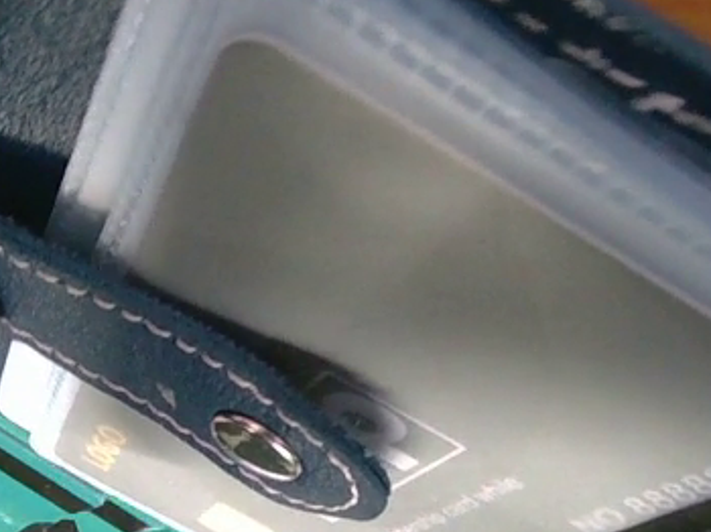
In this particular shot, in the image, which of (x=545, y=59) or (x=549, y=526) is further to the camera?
(x=549, y=526)

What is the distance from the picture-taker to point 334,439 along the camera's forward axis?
0.074 metres

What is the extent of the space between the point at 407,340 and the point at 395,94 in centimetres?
2.3

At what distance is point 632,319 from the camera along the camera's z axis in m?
0.055

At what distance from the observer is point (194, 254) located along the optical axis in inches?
2.57

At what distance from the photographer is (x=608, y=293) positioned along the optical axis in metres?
0.054

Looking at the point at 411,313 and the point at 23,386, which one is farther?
the point at 23,386

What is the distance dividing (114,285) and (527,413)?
37 millimetres

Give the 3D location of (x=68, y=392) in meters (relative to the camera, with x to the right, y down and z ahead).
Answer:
(-0.033, 0.014, 0.088)

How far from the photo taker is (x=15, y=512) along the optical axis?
164 mm

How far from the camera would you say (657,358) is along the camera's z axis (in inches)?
2.23

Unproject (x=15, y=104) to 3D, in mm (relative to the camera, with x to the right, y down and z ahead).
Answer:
(-27, -13, 62)

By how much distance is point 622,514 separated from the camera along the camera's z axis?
0.238 feet

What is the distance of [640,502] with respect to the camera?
2.76 inches

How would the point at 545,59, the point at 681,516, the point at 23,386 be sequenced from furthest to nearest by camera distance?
the point at 23,386 > the point at 681,516 > the point at 545,59

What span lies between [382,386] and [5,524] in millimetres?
143

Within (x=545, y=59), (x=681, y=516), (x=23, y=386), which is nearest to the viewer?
(x=545, y=59)

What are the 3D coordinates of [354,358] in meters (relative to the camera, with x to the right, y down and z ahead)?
(0.000, 0.008, 0.068)

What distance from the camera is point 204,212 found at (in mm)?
62

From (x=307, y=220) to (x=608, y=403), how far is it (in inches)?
1.05

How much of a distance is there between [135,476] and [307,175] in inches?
2.43

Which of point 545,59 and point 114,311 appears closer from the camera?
point 545,59

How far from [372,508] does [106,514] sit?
0.085m
